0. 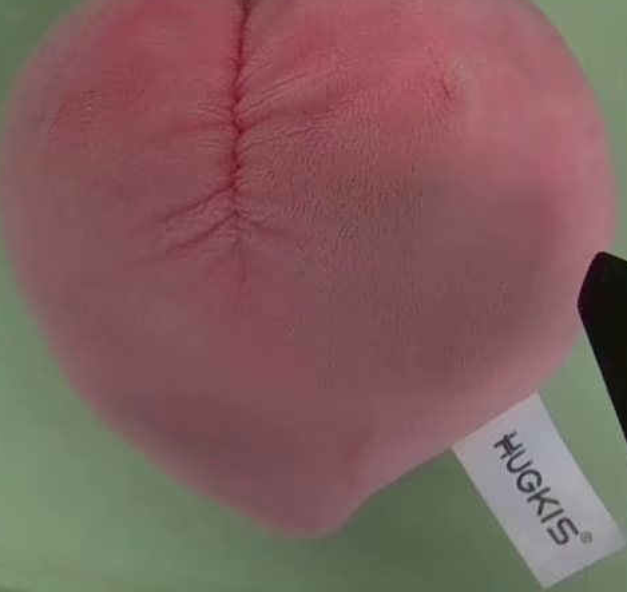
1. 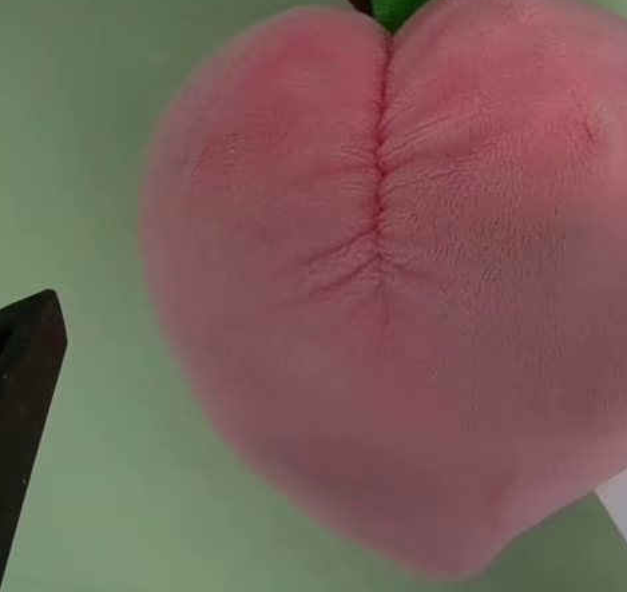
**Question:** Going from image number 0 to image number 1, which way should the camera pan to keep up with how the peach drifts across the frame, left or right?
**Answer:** right

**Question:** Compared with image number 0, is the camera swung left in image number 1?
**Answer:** yes

